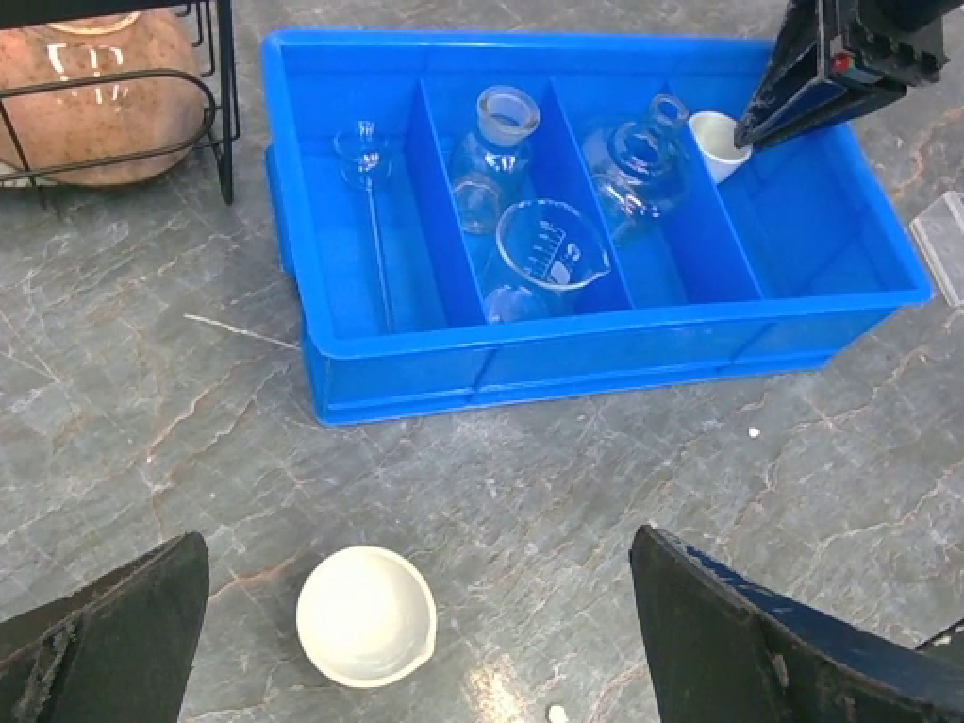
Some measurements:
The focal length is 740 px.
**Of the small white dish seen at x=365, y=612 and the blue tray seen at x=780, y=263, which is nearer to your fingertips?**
The small white dish

